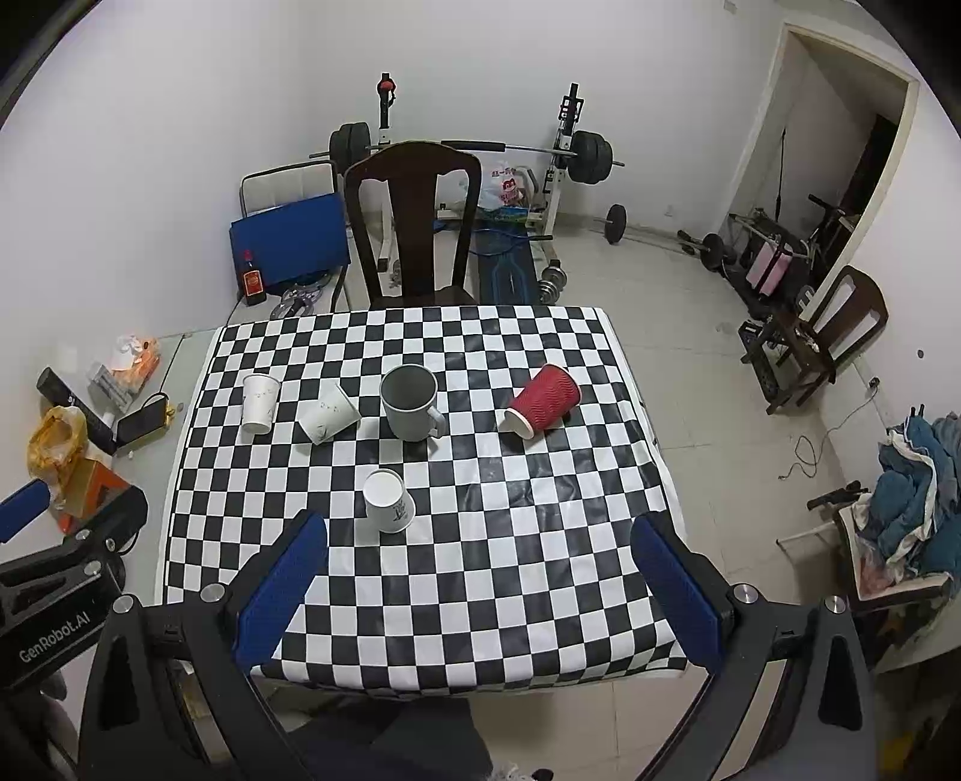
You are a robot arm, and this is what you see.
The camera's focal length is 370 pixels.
Operator: Camera distance of the white paper cup at (259, 403)?
Robot: 20.1 inches
Operator: Looking at this photo, what's the depth of the dark wooden chair at (412, 229)?
Robot: 39.6 inches
Operator: Would the red ribbed cup at (542, 400) go between two walls 1.8 inches apart?
Robot: nope
Operator: please estimate depth for the red ribbed cup at (542, 400)
Robot: 21.0 inches
Operator: For the log: distance between the checkered table at (481, 601) and the dark wooden chair at (412, 229)?
Robot: 39.1 inches
